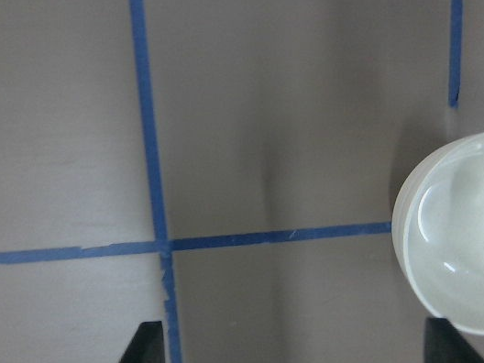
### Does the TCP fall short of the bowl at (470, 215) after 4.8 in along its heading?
yes

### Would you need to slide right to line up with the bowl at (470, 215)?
yes

